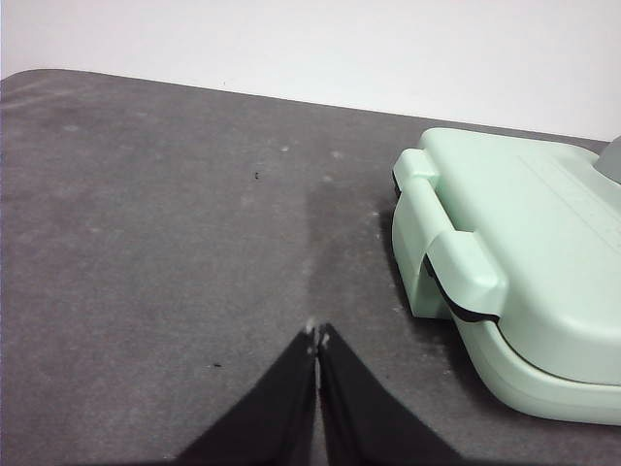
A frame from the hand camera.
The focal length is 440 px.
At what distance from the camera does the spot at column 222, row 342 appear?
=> Relative to the camera, the spot at column 222, row 342 sits at a depth of 268 millimeters.
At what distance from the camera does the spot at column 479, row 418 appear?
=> Relative to the camera, the spot at column 479, row 418 sits at a depth of 249 millimeters.
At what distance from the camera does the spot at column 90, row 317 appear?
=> Relative to the camera, the spot at column 90, row 317 sits at a depth of 269 millimeters.
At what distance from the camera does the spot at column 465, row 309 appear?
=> Relative to the camera, the spot at column 465, row 309 sits at a depth of 235 millimeters.
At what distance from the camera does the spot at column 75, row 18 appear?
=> Relative to the camera, the spot at column 75, row 18 sits at a depth of 625 millimeters.
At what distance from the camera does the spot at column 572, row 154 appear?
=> Relative to the camera, the spot at column 572, row 154 sits at a depth of 380 millimeters.
